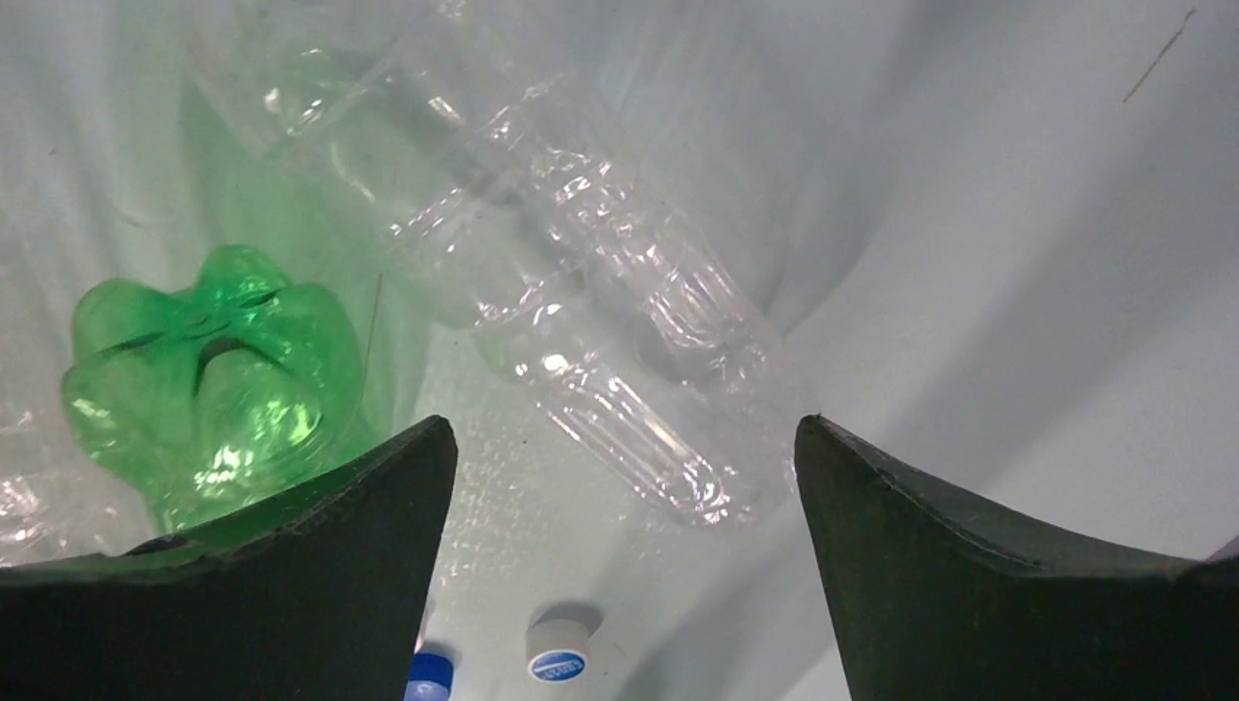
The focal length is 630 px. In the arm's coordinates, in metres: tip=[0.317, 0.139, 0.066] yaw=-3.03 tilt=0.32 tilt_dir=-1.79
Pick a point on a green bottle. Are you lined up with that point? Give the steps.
Green bottle: pixel (212, 386)
Where the gripper would land: (602, 303)
Error right in the image ≈ -0.089 m
Error up in the image ≈ 0.017 m, after correcting for the viewing angle (in raw pixels, the point is below the landing spot)
Image right, in the arm's axes = (cos(yaw), sin(yaw)) = (cos(-3.03), sin(-3.03)) = (-0.994, -0.111)
Image up, in the arm's axes = (-sin(yaw), cos(yaw)) = (0.111, -0.994)
Move = error right * image right + error up * image up = -0.089 * (-0.994, -0.111) + 0.017 * (0.111, -0.994) = (0.090, -0.007) m
Target = tip + move = (0.317, 0.139) + (0.090, -0.007) = (0.407, 0.132) m
Length of the move = sqrt(0.090^2 + (-0.007)^2) = 0.090 m
Lined up (within 0.02 m)? 0.090 >= 0.02, so no
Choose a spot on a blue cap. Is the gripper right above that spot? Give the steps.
Blue cap: pixel (431, 671)
Where the gripper would land: (602, 303)
Error right in the image ≈ -0.088 m
Error up in the image ≈ -0.189 m
Image right, in the arm's axes = (cos(yaw), sin(yaw)) = (cos(-3.03), sin(-3.03)) = (-0.994, -0.111)
Image up, in the arm's axes = (-sin(yaw), cos(yaw)) = (0.111, -0.994)
Move = error right * image right + error up * image up = -0.088 * (-0.994, -0.111) + (-0.189) * (0.111, -0.994) = (0.066, 0.198) m
Target = tip + move = (0.317, 0.139) + (0.066, 0.198) = (0.383, 0.337) m
Length of the move = sqrt(0.066^2 + 0.198^2) = 0.209 m
Lined up (within 0.02 m)? 0.209 >= 0.02, so no
